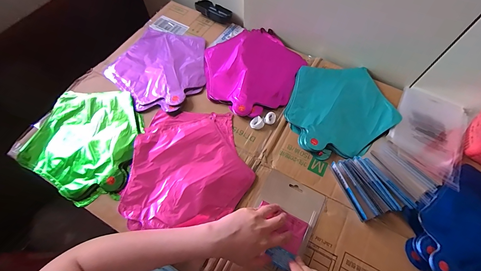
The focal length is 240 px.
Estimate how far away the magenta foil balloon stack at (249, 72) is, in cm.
59.1
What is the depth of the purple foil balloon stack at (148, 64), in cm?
59.5
